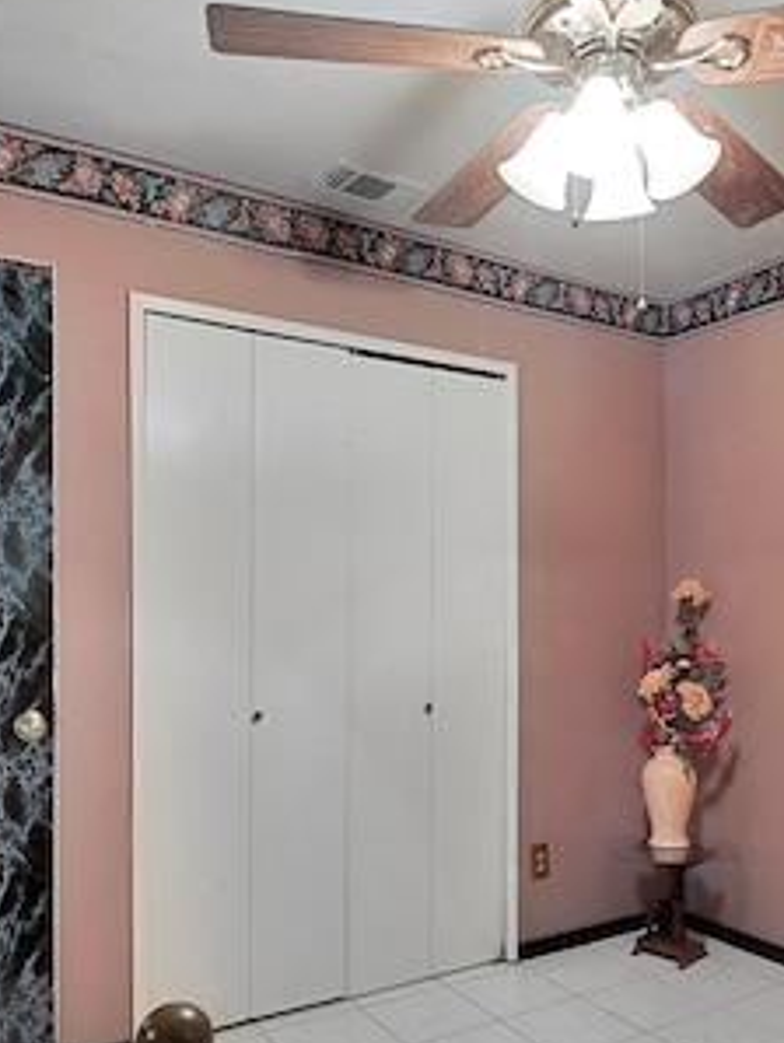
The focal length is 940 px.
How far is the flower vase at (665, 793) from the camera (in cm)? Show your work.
Edge pixels: (666, 747), (673, 850)
Physical size: about 38.5 cm
Apparent size = sqrt((673 - 666)^2 + (850 - 747)^2) = 103 px
Depth = focal length * physical size / apparent size = 940 * 38.5 / 103 = 351.4 cm
